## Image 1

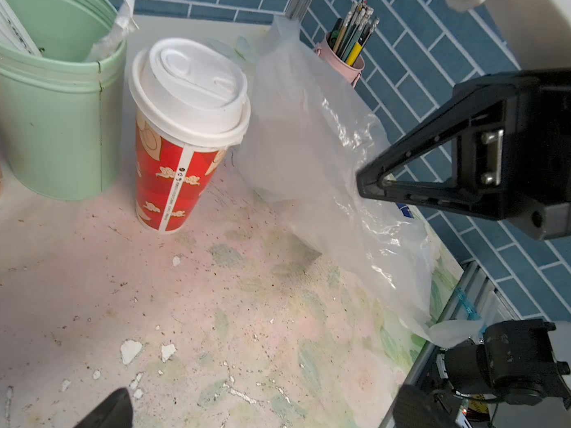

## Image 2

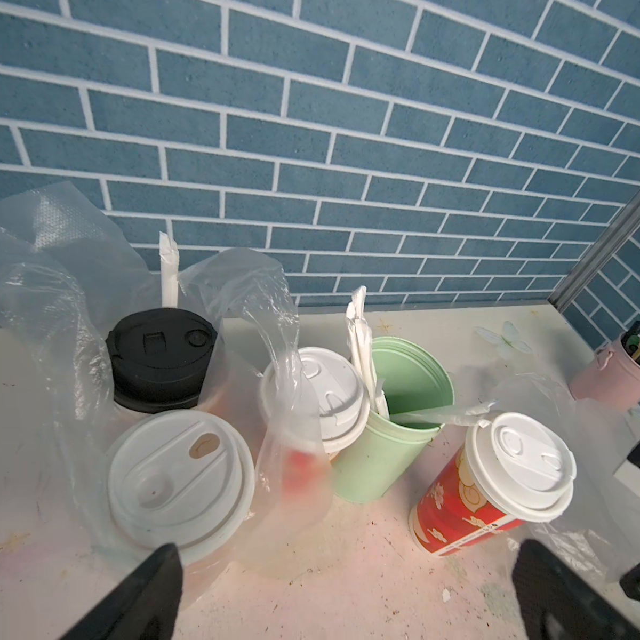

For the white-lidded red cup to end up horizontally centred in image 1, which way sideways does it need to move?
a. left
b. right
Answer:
b
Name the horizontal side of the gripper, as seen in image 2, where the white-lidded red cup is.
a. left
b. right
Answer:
b
